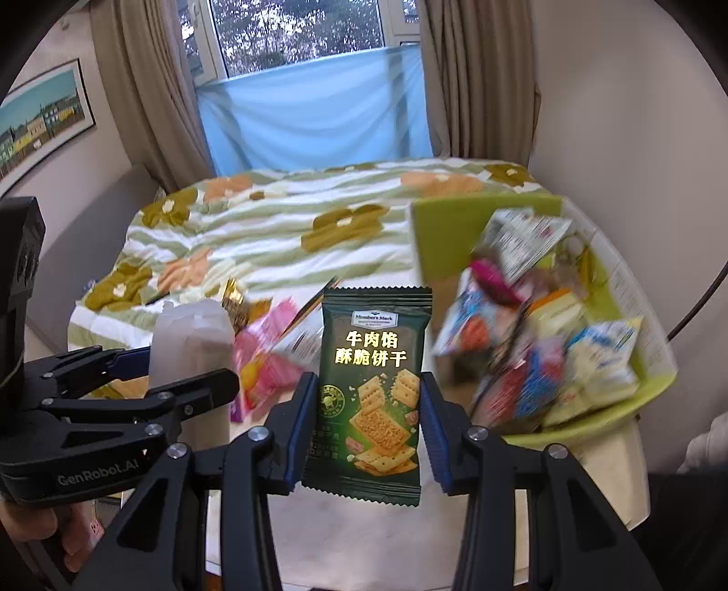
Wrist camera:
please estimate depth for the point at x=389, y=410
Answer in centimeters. 10.2
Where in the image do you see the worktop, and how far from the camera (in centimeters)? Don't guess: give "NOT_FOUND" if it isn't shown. x=346, y=513, 22.5 centimetres
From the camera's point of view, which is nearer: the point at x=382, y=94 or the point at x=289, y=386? point at x=289, y=386
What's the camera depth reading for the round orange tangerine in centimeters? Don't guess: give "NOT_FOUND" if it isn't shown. NOT_FOUND
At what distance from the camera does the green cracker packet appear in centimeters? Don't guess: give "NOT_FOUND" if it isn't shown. 10.6
